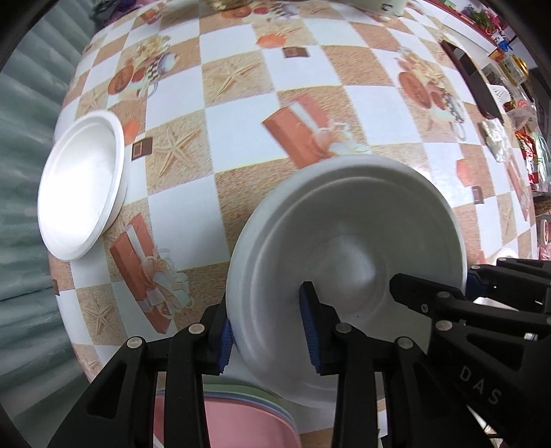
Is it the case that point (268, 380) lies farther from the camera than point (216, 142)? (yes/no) no
